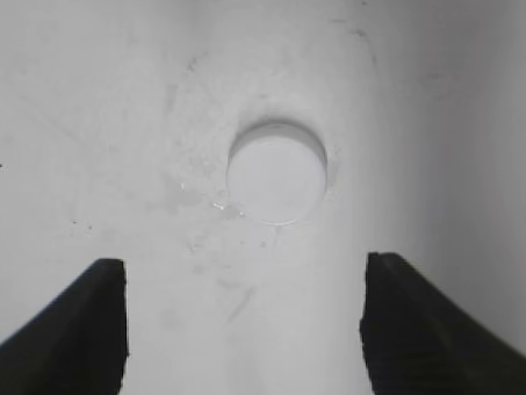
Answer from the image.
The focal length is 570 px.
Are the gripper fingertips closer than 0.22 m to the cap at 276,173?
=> yes
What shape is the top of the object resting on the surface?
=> Its top is round and looks flat.
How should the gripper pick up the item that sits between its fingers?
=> Close gently on its sides.
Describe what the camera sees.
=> A small white object like a cap or lid sits on a pale, scuffed surface with some smudges and dark specks. Two dark gripper fingers reach in from the bottom corners, and the right side of the view is in shadow.
